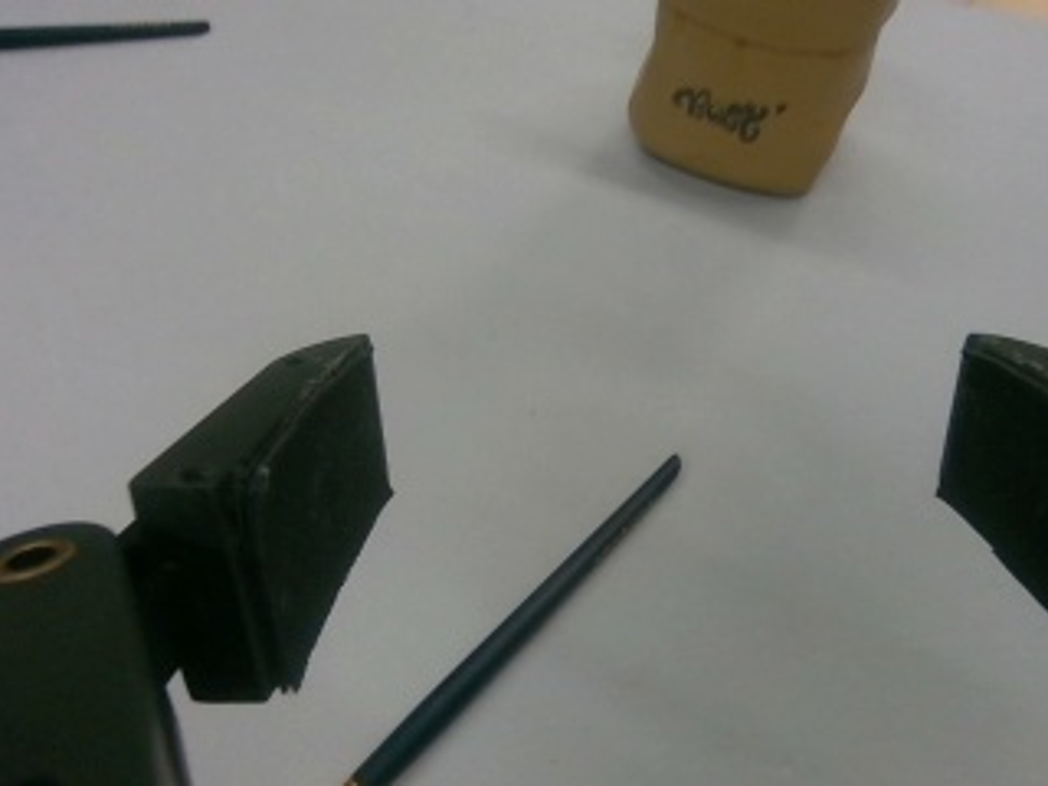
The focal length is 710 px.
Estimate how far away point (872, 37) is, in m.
0.22
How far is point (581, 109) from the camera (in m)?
0.29
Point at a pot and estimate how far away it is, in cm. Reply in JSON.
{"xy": [758, 86], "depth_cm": 22.9}
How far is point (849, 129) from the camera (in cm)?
29.3
